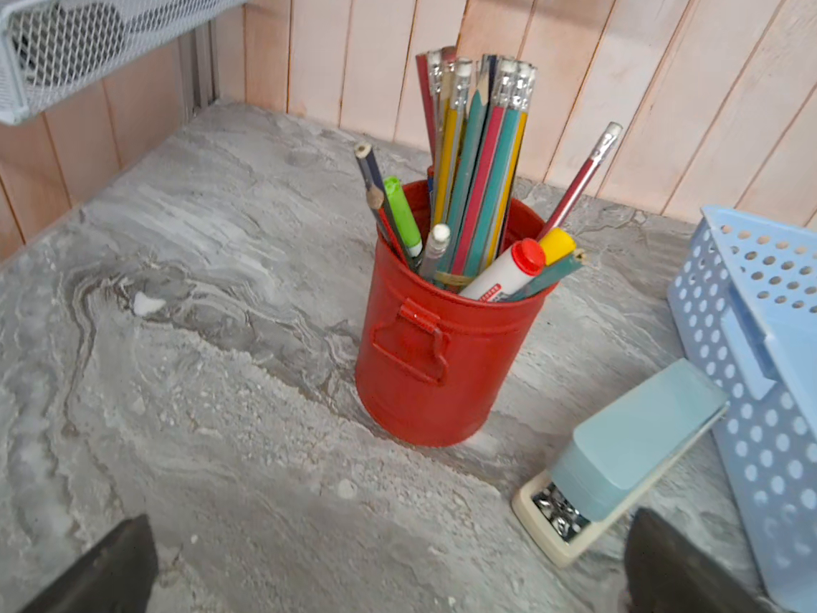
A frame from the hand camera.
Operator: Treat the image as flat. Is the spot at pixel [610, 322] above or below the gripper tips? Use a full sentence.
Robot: In the image, the spot at pixel [610, 322] is above the gripper tips.
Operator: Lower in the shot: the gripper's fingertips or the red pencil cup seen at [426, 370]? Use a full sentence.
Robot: The gripper's fingertips are lower in the shot.
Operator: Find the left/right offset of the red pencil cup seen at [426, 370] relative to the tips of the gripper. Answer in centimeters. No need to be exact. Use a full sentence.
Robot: The lateral move that lines the hand up with the red pencil cup seen at [426, 370] is 2 cm right.
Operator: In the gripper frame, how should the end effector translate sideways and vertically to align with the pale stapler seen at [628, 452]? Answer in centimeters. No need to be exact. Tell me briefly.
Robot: Move the gripper 11 cm right and 9 cm down.
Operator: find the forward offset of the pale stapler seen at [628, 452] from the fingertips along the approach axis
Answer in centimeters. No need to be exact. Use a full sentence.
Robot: The approach-axis offset between the TCP and the pale stapler seen at [628, 452] is 10 cm.
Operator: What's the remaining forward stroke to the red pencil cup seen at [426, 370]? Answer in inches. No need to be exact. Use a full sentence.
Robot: The remaining forward travel before the fingers are even with the red pencil cup seen at [426, 370] is 5 in.
